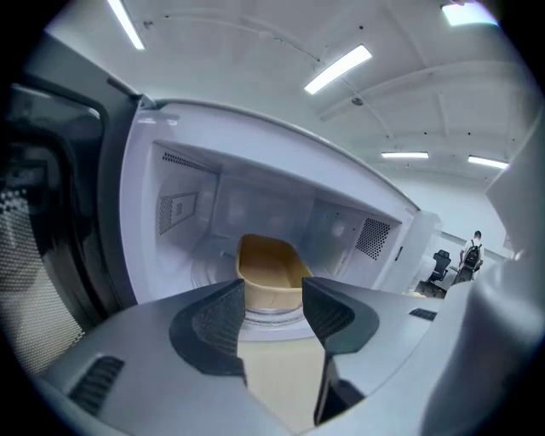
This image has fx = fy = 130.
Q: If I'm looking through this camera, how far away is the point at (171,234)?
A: ~0.173m.
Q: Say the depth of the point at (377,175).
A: ~0.099m.
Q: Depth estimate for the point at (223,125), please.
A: ~0.073m.
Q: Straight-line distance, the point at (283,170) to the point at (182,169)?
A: ~0.120m.
